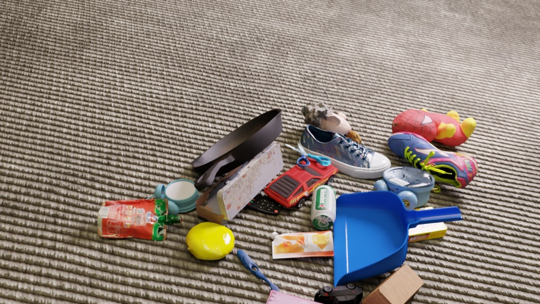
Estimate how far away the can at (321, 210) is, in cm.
111.1
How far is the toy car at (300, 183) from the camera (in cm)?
116.8
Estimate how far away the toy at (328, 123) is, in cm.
130.9
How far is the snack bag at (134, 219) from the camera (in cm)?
101.6
